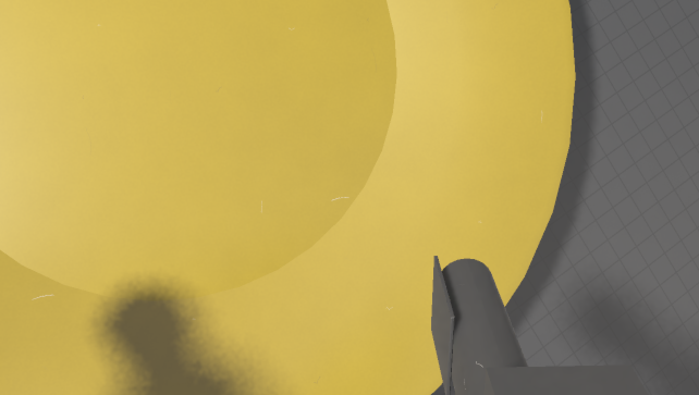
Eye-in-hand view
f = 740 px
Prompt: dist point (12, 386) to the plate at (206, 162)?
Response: roughly 8.1 centimeters

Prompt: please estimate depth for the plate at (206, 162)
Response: roughly 22.3 centimeters

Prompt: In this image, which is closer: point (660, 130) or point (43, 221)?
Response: point (43, 221)

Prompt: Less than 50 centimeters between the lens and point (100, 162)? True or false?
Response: true

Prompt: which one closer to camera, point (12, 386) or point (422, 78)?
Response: point (12, 386)

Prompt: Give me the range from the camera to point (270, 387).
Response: roughly 21.6 centimeters

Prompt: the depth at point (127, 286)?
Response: roughly 21.6 centimeters

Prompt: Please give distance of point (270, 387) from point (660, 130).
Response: roughly 16.3 centimeters

